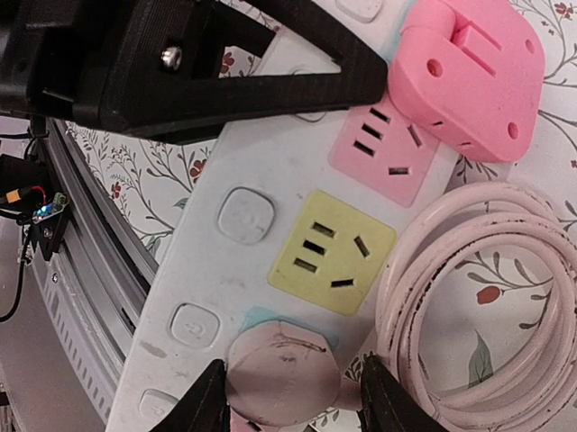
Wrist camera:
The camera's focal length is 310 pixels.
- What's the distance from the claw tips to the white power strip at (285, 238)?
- About 4.6 cm.
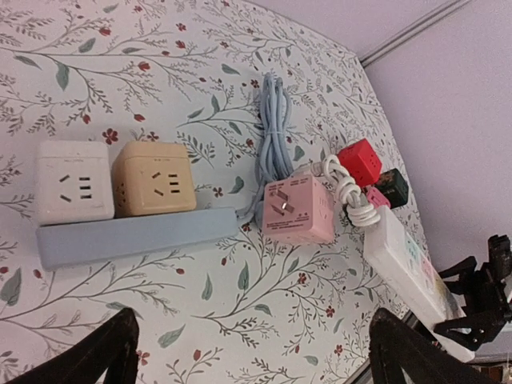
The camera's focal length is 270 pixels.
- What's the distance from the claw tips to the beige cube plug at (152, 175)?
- About 14.6 cm.
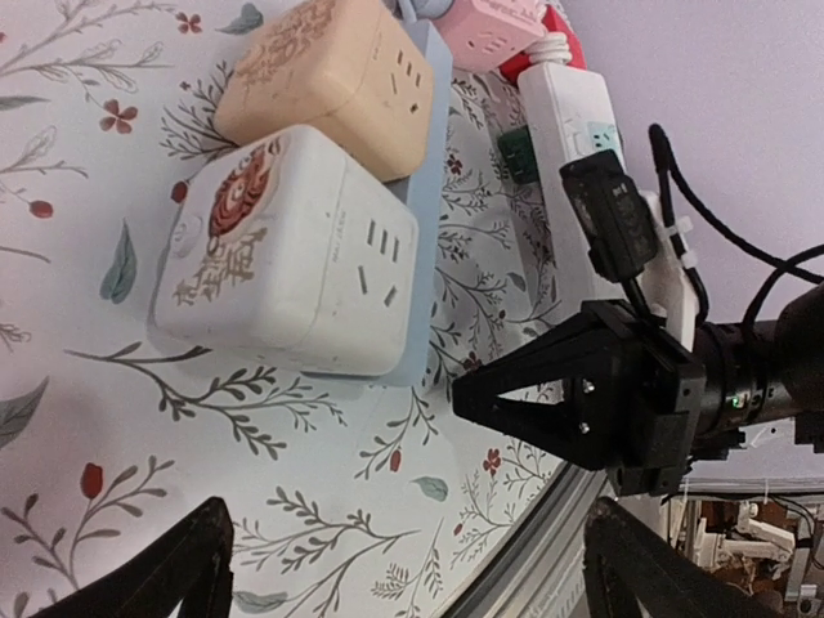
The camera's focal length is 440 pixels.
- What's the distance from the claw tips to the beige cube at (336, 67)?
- About 12.2 cm.
